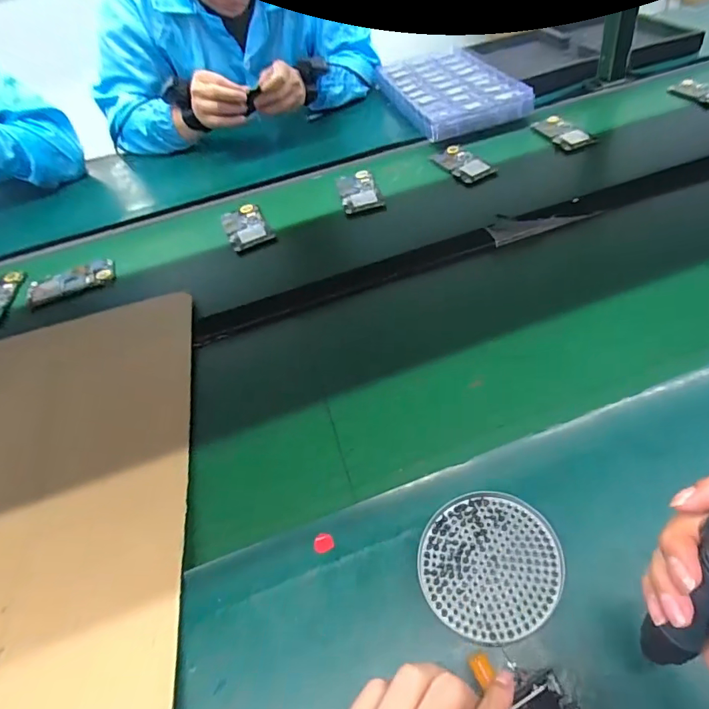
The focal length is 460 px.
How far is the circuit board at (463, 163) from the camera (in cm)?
79.1
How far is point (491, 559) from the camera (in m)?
0.373
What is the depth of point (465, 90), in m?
0.921
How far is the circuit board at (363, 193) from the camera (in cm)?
77.2
